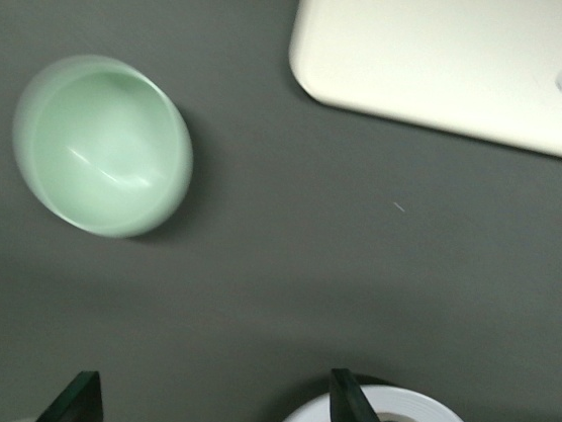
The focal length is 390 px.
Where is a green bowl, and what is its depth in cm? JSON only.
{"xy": [102, 144], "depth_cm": 36.0}
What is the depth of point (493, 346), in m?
0.395
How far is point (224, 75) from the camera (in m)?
0.349
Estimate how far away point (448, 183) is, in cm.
36.2
